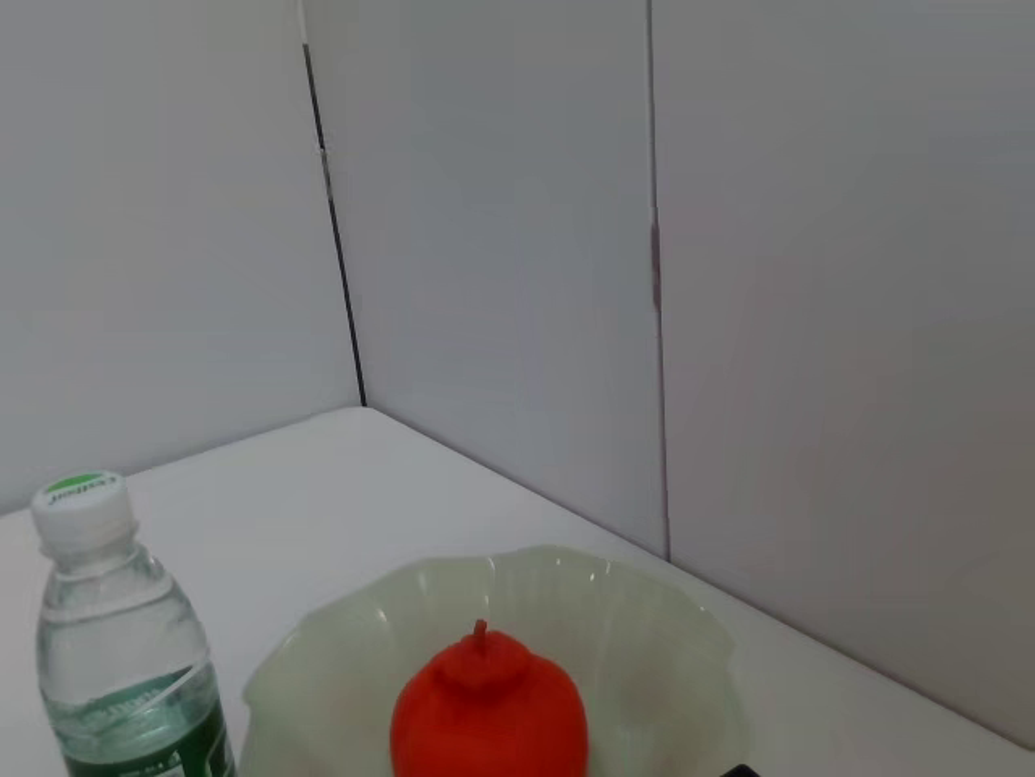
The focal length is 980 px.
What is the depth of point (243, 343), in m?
0.825
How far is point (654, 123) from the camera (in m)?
0.506
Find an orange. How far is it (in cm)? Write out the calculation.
Position in the image: (487, 717)
Endpoints: (398, 698), (579, 698)
Span in pixels = 579 - 398 = 181 px
True span ~ 7.7 cm
Distance = focal length * true span / span in pixels = 980 * 7.7 / 181 = 41.7 cm
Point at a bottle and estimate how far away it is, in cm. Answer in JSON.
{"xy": [123, 664], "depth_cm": 35.3}
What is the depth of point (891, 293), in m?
0.425
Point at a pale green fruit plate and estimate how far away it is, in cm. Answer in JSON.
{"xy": [649, 633], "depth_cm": 47.2}
